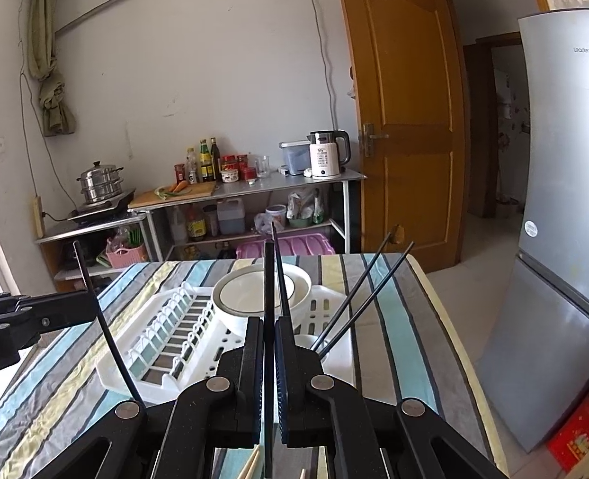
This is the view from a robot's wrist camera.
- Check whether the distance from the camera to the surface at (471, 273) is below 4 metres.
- yes
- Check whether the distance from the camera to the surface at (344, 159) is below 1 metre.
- no
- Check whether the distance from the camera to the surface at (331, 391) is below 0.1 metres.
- yes
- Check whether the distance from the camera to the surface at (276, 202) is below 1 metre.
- no
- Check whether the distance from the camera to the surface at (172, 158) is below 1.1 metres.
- no
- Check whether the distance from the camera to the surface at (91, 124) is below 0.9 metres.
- no
